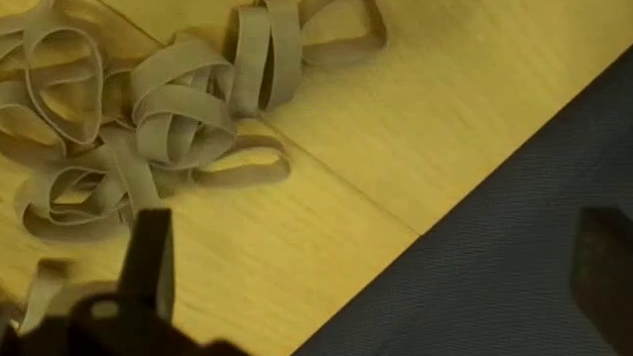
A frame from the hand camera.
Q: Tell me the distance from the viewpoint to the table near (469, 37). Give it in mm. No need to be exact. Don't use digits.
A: three hundred sixty-four millimetres
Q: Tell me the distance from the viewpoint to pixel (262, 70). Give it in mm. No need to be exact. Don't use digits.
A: three hundred two millimetres
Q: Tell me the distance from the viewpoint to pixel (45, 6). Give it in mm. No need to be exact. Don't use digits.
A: two hundred fifty-eight millimetres
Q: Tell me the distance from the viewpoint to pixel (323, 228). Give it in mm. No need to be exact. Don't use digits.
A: four hundred six millimetres
